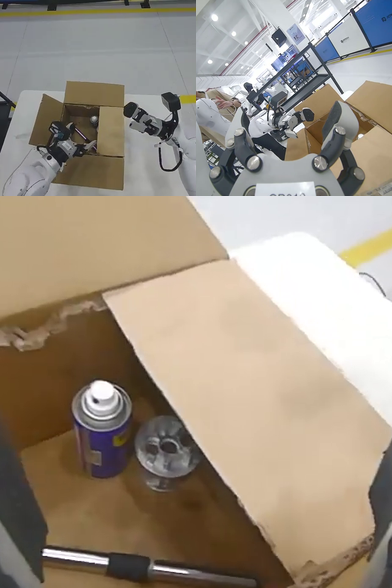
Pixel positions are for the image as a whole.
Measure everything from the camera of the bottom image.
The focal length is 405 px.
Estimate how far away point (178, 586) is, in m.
0.33
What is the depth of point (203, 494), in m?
0.38
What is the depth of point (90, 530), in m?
0.34
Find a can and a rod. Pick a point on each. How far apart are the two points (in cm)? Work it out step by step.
Can: at (103, 433), depth ≈ 29.8 cm
Rod: at (150, 568), depth ≈ 31.8 cm
Difference in the image plane ≈ 11.3 cm
Depth difference = 31.8 − 29.8 = 2.0 cm
Distance = √(difference in the image plane² + depth difference²) = √(11.3² + 2.0²) = 11.5 cm
